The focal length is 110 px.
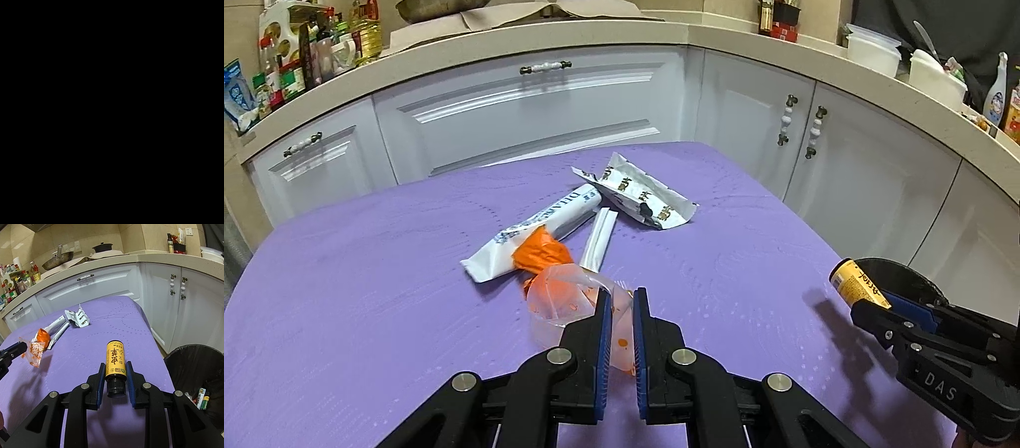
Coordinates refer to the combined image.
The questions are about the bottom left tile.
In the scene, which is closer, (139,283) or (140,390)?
(140,390)

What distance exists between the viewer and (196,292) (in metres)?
0.33

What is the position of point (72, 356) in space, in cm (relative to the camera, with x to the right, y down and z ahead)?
(-7.9, 4.0, 20.0)

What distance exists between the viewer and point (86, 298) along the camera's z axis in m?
0.74

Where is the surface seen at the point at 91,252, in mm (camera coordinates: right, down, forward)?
(-242, -970, 924)

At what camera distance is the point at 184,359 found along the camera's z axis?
25.3 centimetres

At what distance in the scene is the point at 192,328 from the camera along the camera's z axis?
429 mm

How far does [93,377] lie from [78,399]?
0.104 ft

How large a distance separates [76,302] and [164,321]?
25.71 inches

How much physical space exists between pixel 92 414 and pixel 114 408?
33 mm

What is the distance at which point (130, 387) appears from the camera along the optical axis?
81mm

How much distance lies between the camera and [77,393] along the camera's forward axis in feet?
0.22

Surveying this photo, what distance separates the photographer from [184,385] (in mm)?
262

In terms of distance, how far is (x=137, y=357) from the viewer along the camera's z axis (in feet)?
0.56

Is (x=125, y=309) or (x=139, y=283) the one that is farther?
(x=139, y=283)

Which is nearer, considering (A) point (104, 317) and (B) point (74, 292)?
(A) point (104, 317)
